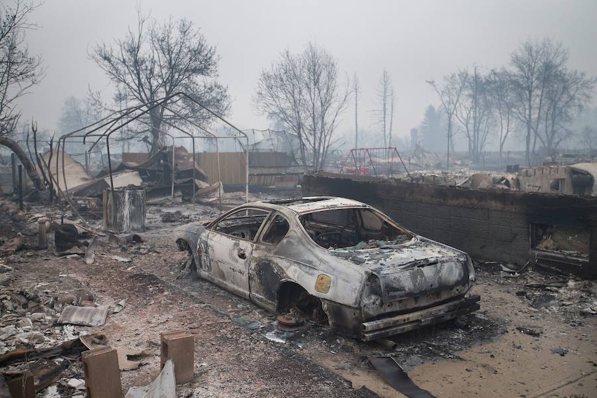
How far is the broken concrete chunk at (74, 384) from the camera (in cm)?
379.9
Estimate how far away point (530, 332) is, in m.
5.17
